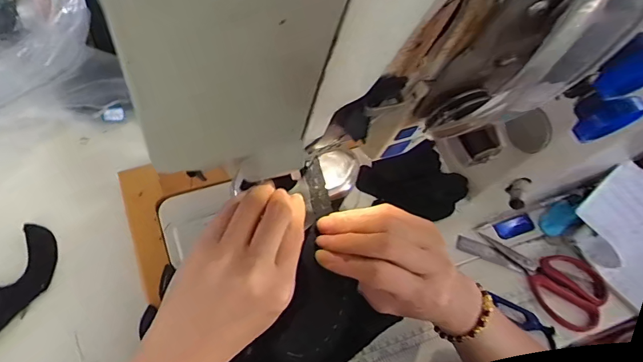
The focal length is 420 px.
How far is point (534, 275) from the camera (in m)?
0.50
